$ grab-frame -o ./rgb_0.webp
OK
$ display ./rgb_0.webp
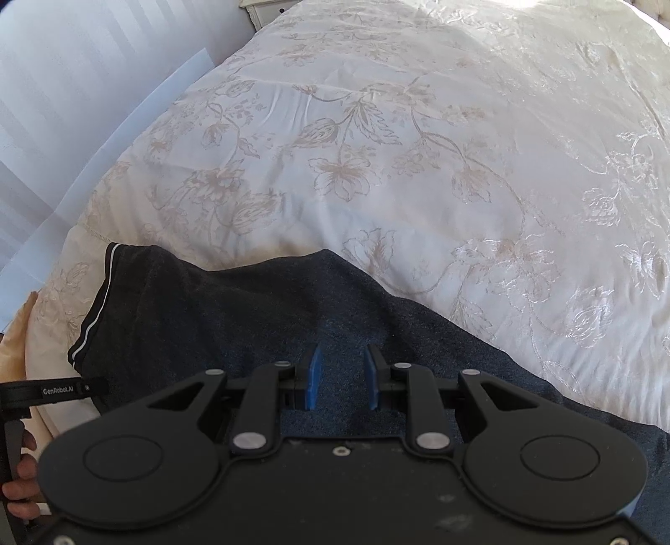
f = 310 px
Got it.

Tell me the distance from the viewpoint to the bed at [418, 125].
32.7 cm.
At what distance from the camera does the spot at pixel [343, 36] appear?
47.2 cm.
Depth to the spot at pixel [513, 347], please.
22.4 cm.
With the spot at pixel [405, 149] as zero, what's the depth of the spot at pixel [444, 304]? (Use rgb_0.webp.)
-6.7 cm.
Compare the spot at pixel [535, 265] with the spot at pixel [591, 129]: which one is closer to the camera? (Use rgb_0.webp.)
The spot at pixel [535, 265].
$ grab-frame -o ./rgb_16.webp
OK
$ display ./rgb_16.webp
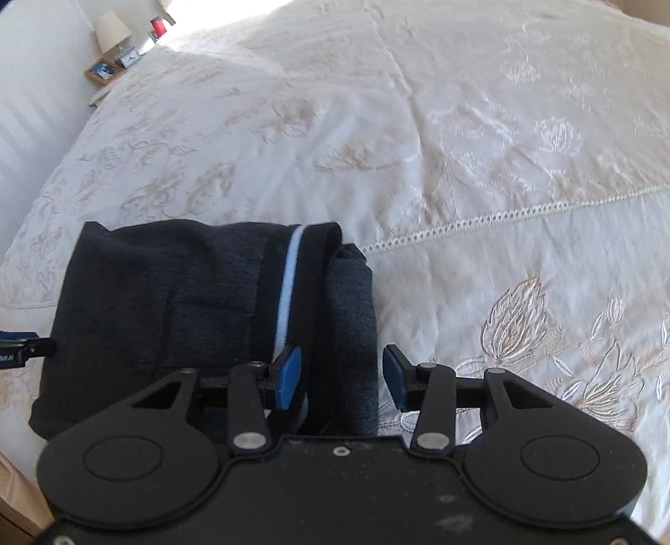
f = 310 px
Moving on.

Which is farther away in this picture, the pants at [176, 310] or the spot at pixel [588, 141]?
The spot at pixel [588, 141].
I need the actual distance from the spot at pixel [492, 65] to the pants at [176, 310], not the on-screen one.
43.1 cm.
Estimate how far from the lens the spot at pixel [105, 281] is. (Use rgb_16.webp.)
18.8 cm.
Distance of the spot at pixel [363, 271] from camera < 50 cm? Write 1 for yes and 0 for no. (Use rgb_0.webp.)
1
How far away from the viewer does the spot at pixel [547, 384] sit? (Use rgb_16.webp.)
15.0 cm.
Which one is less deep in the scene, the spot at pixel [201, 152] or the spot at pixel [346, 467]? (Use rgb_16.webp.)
The spot at pixel [346, 467].
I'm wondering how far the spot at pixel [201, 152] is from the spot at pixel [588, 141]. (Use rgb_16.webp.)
41.7 cm.
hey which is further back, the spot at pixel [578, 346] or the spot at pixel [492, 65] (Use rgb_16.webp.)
The spot at pixel [492, 65].
